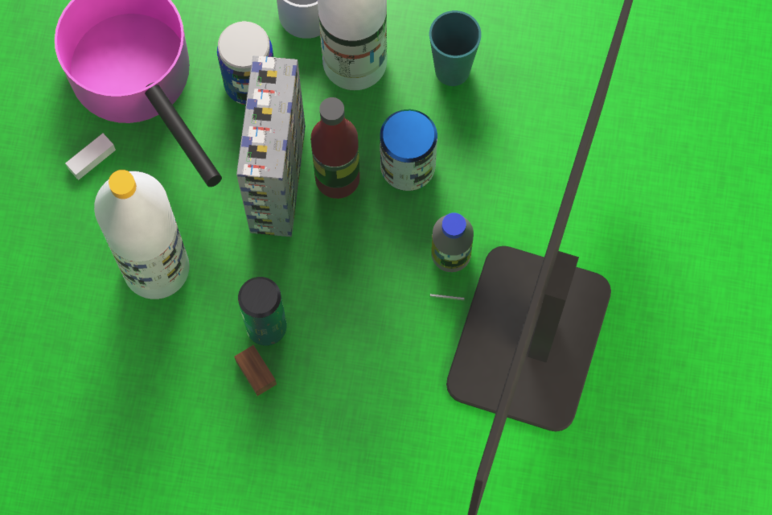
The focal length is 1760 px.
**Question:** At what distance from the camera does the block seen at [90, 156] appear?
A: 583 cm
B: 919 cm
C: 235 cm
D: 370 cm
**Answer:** C

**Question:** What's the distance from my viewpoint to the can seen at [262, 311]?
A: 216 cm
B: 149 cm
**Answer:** A

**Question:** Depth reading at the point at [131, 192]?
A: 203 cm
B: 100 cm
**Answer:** A

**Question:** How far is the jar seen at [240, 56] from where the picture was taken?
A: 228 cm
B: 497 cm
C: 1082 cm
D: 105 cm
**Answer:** A

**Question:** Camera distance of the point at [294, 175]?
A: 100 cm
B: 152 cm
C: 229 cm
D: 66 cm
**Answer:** C

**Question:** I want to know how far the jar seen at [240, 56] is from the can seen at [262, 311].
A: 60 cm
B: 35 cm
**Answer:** B

